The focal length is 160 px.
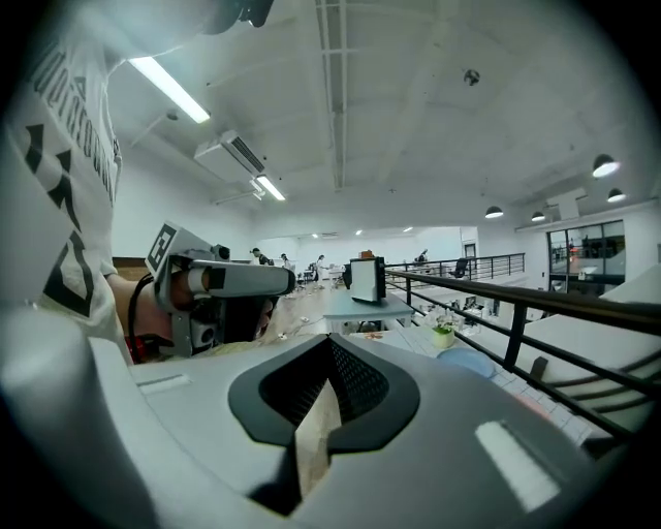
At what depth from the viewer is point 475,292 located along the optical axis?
2.444ft

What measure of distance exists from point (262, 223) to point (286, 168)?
2085 mm

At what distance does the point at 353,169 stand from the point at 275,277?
4.240m

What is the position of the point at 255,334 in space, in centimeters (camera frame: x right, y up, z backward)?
(-8.4, -8.4, -15.2)

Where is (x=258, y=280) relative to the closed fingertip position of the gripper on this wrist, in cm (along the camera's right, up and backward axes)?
(-5.8, 3.3, -2.5)

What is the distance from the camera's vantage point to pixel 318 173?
3.539 metres

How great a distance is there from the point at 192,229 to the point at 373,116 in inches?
157.64

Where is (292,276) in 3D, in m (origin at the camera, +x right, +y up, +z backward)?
(-0.037, -0.017, -0.144)

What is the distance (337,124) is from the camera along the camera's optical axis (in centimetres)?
206.0

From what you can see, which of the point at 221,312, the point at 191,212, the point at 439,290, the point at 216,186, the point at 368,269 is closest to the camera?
the point at 221,312

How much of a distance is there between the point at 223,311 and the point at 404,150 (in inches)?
159.88

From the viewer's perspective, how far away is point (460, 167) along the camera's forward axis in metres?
3.131

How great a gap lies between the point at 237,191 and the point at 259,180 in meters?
1.373

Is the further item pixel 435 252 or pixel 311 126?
pixel 435 252

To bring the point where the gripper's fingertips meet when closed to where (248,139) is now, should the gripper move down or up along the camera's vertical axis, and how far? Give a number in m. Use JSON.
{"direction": "up", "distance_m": 2.093}

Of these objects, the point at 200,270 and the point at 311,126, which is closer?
the point at 200,270

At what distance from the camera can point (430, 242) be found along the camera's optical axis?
16.595ft

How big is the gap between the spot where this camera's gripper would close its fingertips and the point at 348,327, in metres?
2.893

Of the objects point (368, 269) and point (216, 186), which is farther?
point (216, 186)

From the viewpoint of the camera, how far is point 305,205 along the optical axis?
4565 mm

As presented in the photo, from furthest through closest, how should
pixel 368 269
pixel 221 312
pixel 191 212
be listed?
1. pixel 191 212
2. pixel 368 269
3. pixel 221 312

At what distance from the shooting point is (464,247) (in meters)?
4.966

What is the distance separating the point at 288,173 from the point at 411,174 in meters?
3.351

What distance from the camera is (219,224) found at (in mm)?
3301

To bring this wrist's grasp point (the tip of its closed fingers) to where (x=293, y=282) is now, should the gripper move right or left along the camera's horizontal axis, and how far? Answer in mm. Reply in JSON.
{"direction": "left", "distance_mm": 29}

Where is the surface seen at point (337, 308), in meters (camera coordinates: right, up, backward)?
(0.053, -0.496, -1.493)

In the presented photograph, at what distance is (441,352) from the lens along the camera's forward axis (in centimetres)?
55.7
